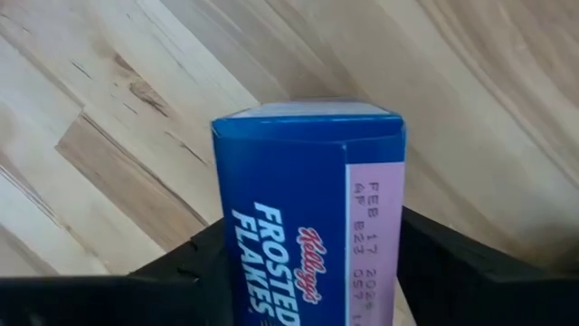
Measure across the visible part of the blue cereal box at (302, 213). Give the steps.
Physical size ≈ 4.2 cm
Edges: (223, 213), (401, 213)
Apparent size = 401 − 223 = 178 px
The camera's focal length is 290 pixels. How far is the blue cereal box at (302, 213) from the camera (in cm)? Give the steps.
Distance = focal length × physical size / apparent size = 290 × 4.2 / 178 = 6.8 cm
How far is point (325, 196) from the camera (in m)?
0.065
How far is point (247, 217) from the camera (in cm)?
7.0
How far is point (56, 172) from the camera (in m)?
0.216
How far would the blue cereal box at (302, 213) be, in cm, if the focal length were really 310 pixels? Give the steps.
Distance = focal length × physical size / apparent size = 310 × 4.2 / 178 = 7.3 cm
